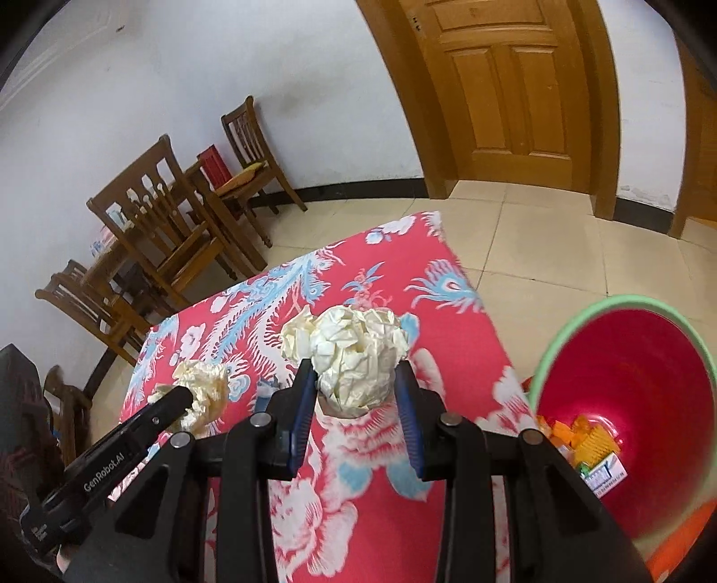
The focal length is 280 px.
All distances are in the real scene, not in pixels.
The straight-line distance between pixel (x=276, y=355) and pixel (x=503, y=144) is 56 inches.
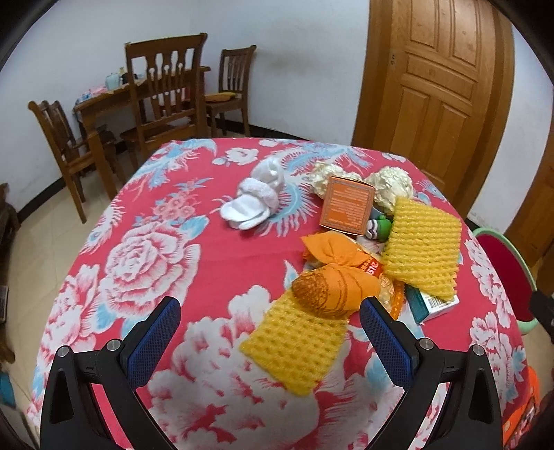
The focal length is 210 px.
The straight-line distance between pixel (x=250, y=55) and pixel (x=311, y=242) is 74 inches.
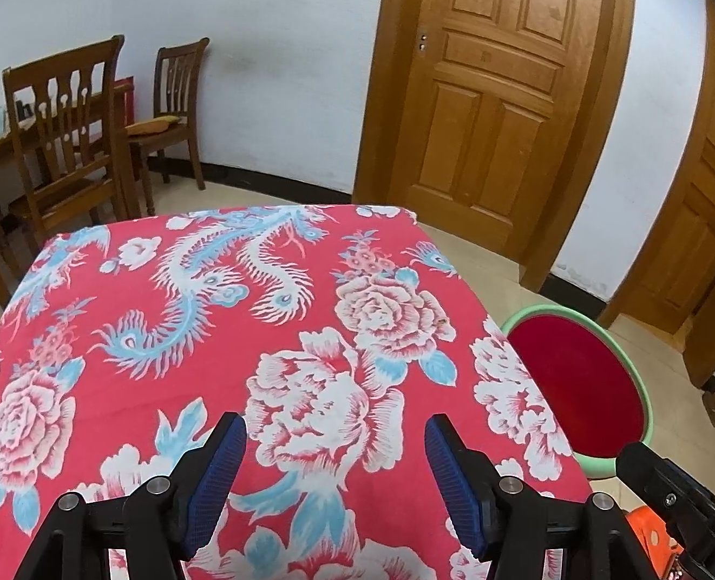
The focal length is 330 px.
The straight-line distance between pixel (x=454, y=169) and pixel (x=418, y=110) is 13 inches.
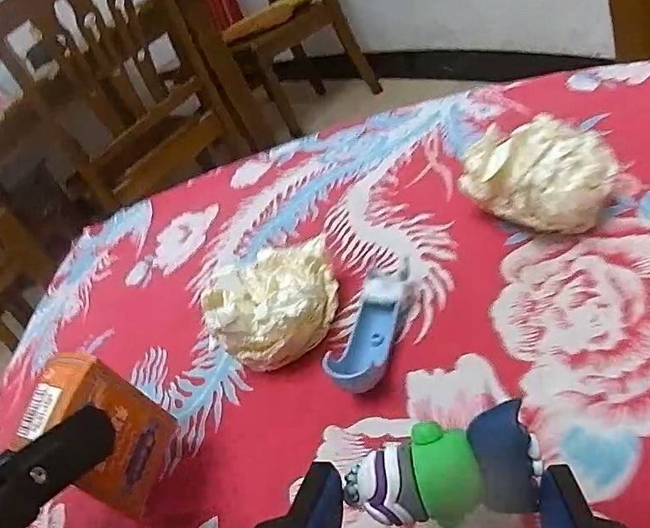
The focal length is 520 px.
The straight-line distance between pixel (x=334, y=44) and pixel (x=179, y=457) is 80 inches.
